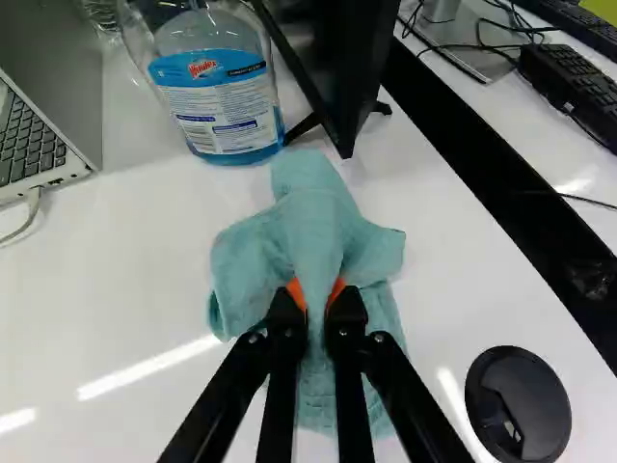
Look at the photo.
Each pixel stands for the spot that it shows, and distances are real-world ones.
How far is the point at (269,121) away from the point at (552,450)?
374 millimeters

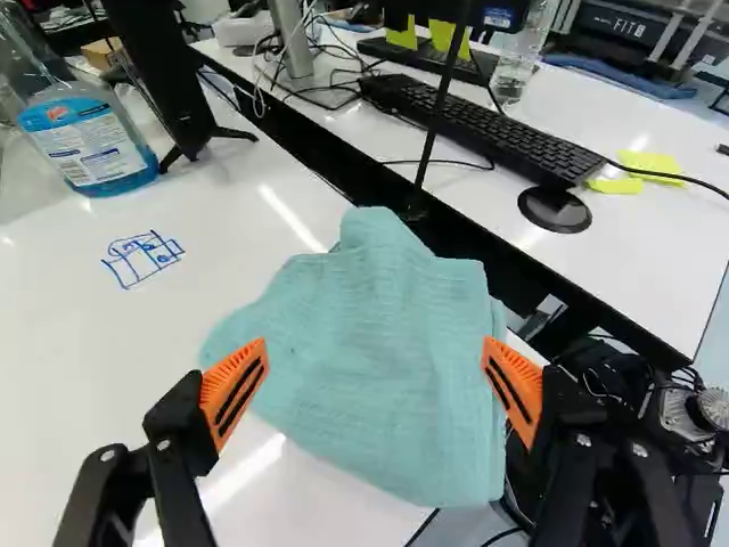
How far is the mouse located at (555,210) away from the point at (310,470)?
387 millimeters

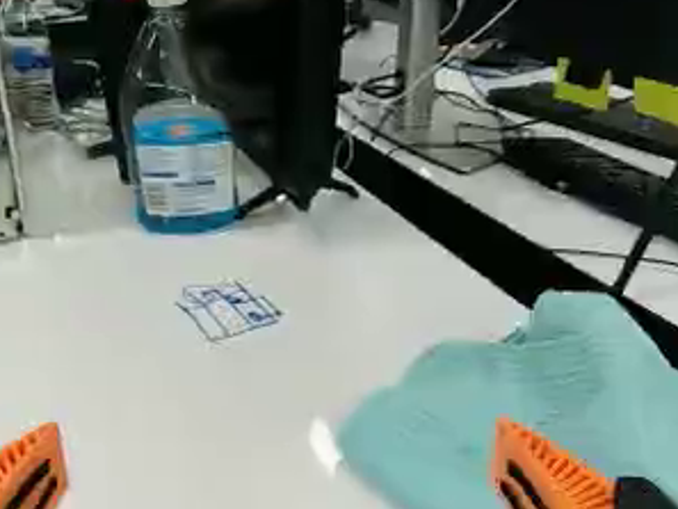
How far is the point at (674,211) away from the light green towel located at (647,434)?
364 millimeters

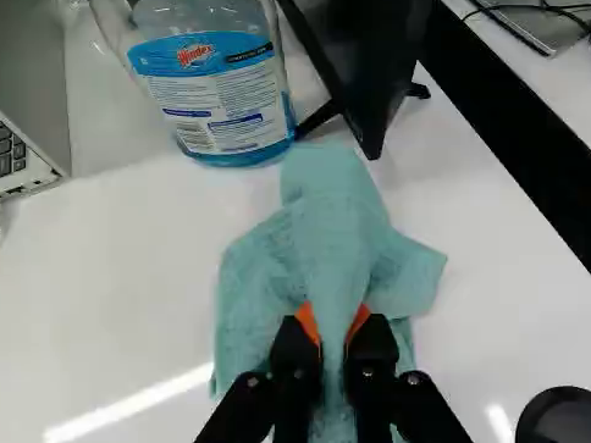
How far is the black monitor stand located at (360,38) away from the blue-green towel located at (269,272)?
157 millimeters

